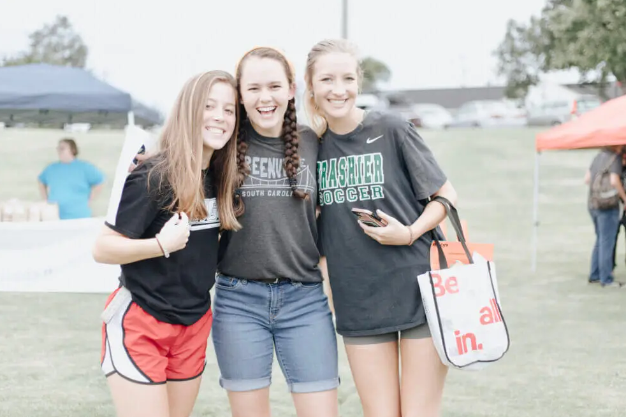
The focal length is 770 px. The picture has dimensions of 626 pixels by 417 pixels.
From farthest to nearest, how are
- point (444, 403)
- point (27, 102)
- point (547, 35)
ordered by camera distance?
1. point (547, 35)
2. point (27, 102)
3. point (444, 403)

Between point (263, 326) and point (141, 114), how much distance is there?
27.2ft

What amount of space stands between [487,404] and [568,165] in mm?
19218

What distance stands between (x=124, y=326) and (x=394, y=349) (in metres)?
1.01

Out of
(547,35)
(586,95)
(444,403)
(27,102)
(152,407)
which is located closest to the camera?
(152,407)

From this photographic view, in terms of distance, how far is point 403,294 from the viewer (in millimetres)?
2812

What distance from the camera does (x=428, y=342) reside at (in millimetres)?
2824

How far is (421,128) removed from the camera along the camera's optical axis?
3248 centimetres

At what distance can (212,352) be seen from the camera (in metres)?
6.19

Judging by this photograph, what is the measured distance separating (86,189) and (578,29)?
669 inches

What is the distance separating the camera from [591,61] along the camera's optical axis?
20936mm

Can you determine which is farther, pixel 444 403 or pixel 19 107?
pixel 19 107

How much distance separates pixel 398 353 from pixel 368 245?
0.47m

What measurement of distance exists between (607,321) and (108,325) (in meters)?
5.86

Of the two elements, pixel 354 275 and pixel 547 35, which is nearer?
pixel 354 275

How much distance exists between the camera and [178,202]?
261cm

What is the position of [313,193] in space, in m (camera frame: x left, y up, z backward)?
(0.00, 0.05, -2.87)

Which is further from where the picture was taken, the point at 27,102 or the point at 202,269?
the point at 27,102

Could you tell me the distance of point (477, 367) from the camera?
2747 millimetres

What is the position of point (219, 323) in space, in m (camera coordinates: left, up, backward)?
(0.35, -0.43, -2.85)

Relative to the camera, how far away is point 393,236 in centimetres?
272

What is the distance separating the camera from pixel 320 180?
2.87m

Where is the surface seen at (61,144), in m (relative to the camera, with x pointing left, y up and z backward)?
(3.27, 0.83, -9.96)
